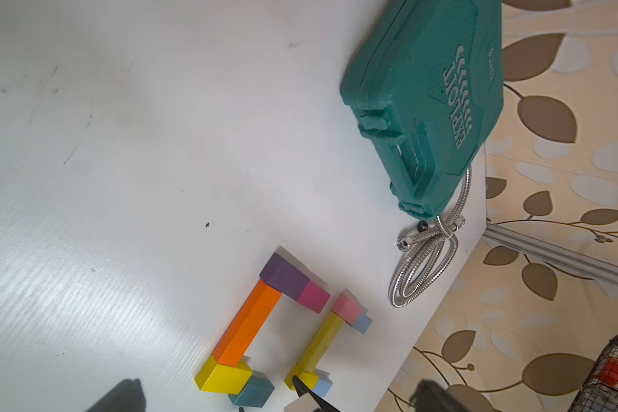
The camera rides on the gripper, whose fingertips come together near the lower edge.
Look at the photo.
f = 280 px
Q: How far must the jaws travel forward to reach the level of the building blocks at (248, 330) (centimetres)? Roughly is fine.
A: Roughly 15 cm.
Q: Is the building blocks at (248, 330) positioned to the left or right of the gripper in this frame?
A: That's left.
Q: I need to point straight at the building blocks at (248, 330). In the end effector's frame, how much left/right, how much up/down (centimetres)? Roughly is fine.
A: You'd move 3 cm to the left and 12 cm down.
